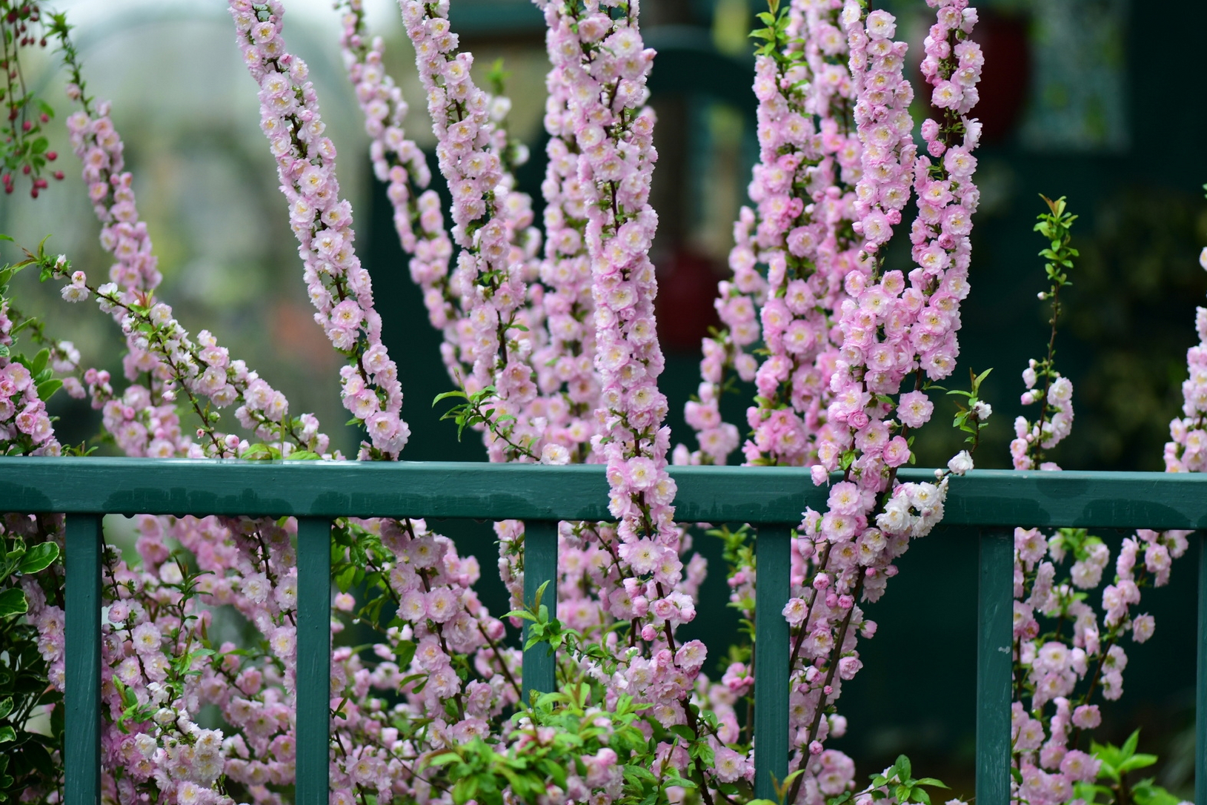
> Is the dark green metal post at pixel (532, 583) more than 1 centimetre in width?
yes
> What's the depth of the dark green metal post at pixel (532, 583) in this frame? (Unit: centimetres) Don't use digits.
one hundred forty-eight centimetres
